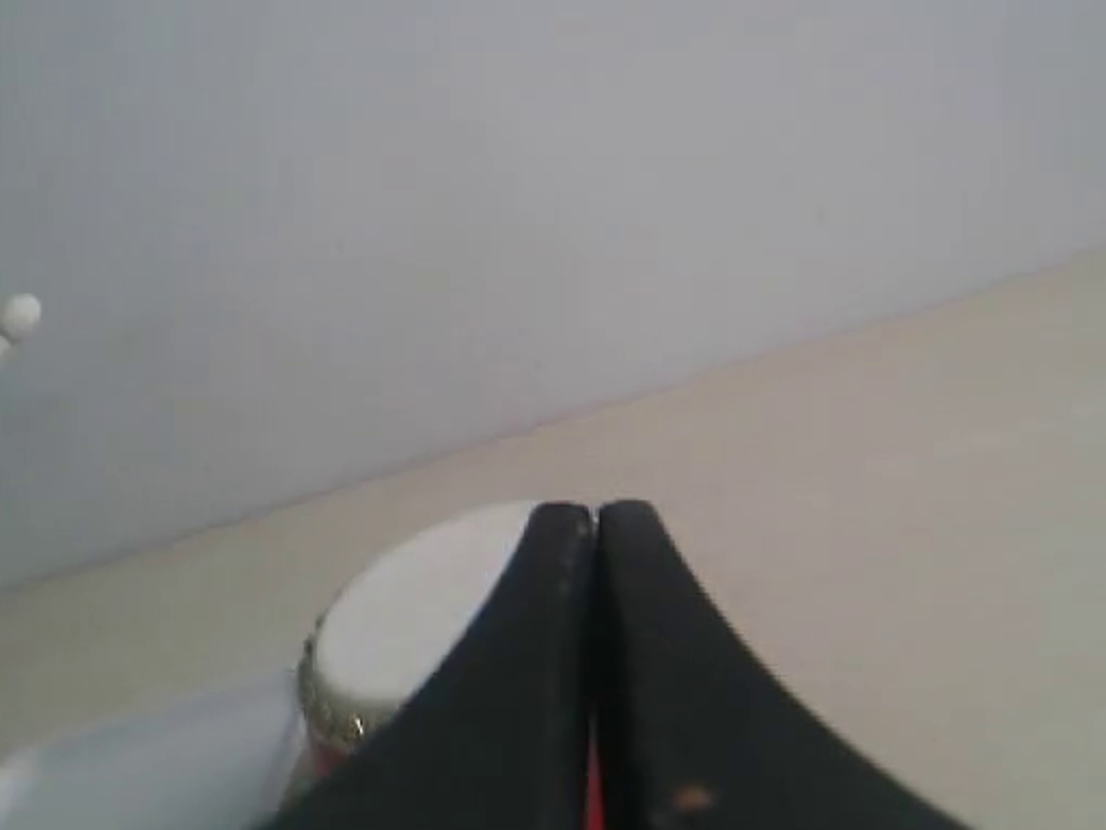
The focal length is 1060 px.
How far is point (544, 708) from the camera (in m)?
0.076
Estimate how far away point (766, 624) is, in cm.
46.3
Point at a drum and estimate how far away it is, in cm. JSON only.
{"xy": [406, 641], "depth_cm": 34.8}
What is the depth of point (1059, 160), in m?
0.651
